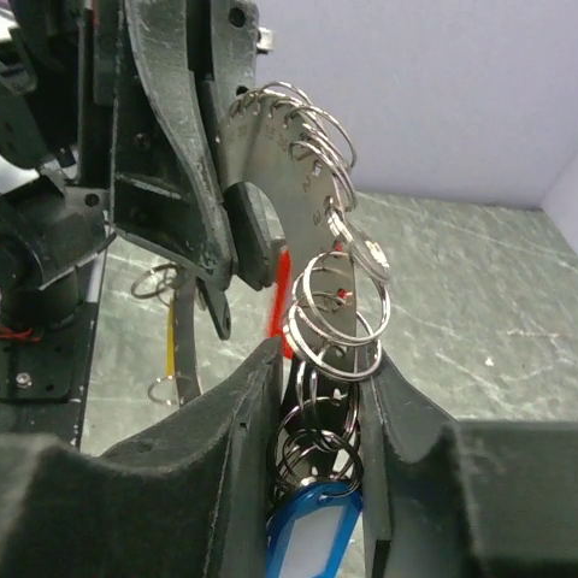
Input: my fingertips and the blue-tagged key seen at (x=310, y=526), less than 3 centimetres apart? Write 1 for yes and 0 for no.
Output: 0
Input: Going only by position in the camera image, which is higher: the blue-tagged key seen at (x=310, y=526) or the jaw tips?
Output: the jaw tips
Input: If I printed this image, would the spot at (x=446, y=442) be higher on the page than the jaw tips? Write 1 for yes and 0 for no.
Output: 0
